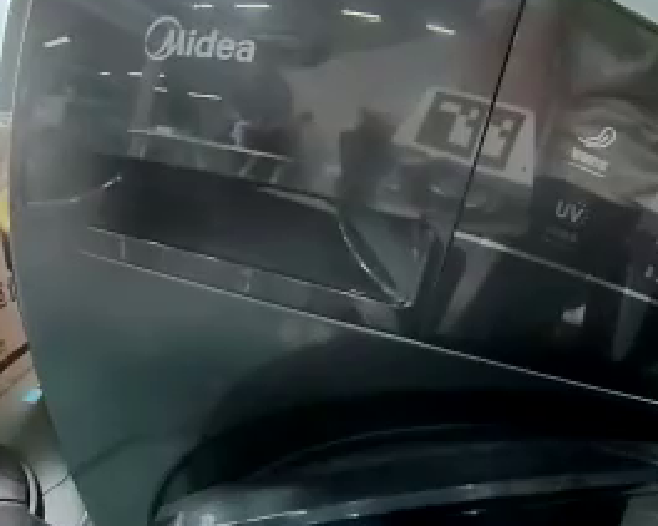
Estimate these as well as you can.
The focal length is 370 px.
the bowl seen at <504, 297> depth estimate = No bowl in this image.
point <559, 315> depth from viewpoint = 12 centimeters.
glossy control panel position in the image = <432, 198>
